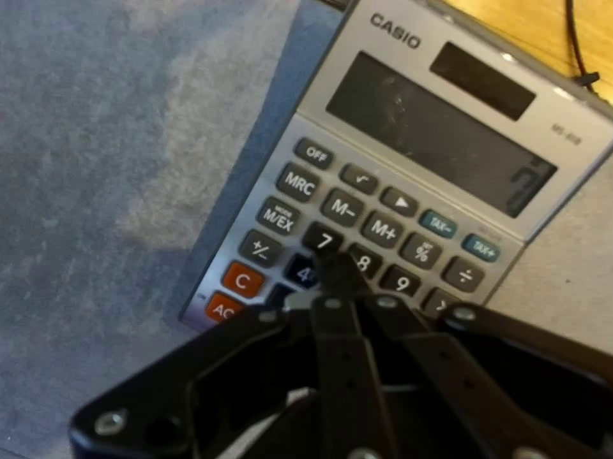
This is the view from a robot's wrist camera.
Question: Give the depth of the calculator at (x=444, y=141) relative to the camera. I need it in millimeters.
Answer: ~169 mm

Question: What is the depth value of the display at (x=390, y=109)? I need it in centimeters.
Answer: ~16.6 cm

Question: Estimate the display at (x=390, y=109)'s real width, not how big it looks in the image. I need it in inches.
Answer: ~0.9 in

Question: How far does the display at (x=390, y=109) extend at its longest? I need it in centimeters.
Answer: ~8.3 cm

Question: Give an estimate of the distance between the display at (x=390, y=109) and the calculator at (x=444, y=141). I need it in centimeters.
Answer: ~2.3 cm

